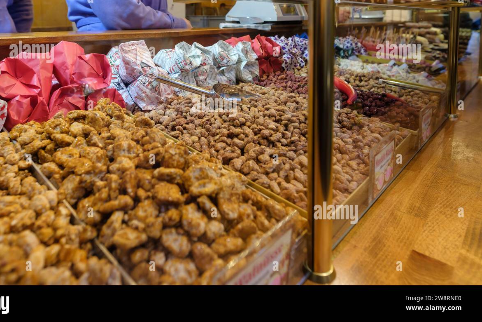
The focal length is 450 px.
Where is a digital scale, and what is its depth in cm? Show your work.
Location: (268, 10)
Edges: (225, 15), (305, 9)
Size in pixels = √((305 - 225)² + (15 - 9)²) = 80 px
True size ≈ 28.9 cm
Distance = focal length · true size / size in pixels = 450 · 28.9 / 80 = 162.6 cm
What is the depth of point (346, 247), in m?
0.703
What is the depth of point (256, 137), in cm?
87.4
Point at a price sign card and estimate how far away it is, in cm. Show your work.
Location: (381, 165)
Edges: (371, 202), (391, 131)
Size in pixels = √((391 - 371)² + (202 - 131)²) = 74 px
True size ≈ 13.5 cm
Distance = focal length · true size / size in pixels = 450 · 13.5 / 74 = 82.1 cm
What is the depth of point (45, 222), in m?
0.591
